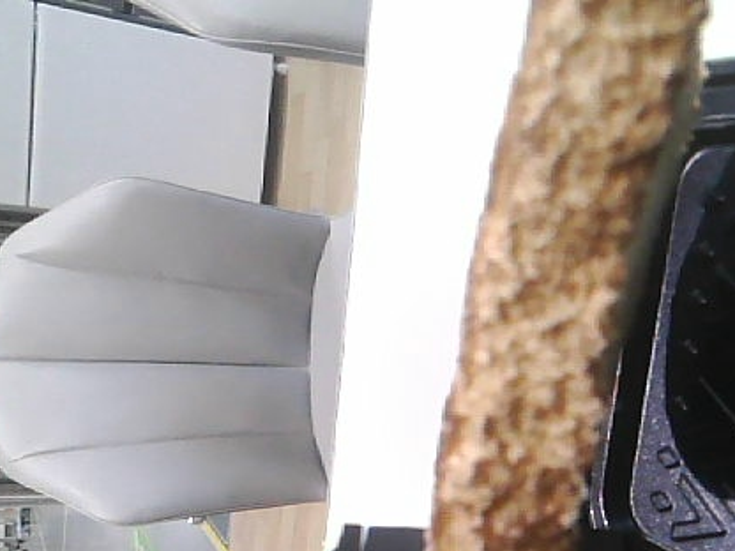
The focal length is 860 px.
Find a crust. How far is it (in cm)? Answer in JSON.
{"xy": [541, 355], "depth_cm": 7.9}
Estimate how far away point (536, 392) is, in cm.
8.0
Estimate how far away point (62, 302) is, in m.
1.253
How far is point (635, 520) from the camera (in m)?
0.225
